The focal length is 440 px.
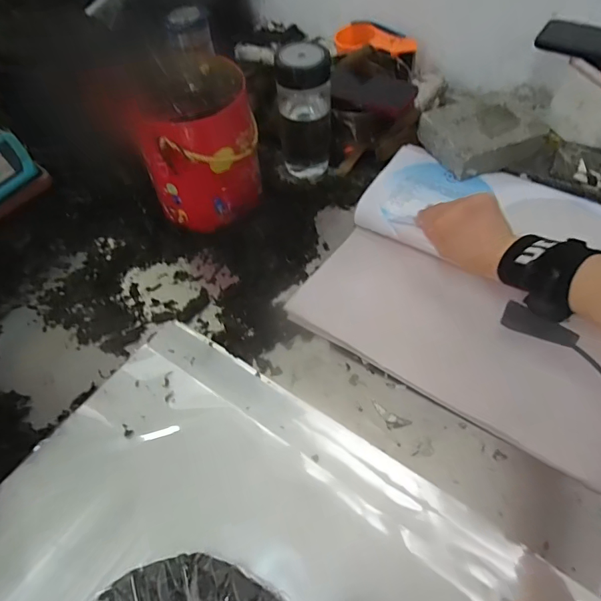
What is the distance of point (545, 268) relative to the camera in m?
0.43

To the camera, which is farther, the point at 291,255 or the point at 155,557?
the point at 291,255

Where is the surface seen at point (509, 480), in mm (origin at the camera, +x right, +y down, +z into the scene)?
(209, 180, 445)

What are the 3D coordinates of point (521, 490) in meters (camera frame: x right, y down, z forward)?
(0.219, 0.188, 0.439)

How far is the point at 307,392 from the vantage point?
1.672 ft

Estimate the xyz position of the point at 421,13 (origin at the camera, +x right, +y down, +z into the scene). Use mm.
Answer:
(214, -507, 785)

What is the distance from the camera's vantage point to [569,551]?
0.41 meters

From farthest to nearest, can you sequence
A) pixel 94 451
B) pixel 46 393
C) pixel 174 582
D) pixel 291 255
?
pixel 291 255 → pixel 46 393 → pixel 94 451 → pixel 174 582

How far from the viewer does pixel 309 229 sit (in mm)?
663

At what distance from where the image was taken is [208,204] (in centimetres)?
61.7

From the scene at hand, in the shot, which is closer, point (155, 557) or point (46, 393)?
point (155, 557)

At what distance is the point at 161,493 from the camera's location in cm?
44.1

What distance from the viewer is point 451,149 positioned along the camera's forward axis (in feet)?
2.04

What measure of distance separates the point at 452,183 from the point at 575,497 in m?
0.42

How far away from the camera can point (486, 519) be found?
1.393ft

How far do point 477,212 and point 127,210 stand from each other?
49.5 centimetres

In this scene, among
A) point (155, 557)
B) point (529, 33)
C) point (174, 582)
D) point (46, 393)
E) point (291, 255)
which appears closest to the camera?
point (174, 582)

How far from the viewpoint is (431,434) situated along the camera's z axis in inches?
18.79

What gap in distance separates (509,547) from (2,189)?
73.7 cm

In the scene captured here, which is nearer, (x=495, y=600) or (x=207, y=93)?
(x=495, y=600)

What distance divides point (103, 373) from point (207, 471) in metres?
0.19

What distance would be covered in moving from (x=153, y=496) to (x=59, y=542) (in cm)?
9.0

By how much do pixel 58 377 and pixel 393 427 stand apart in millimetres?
400
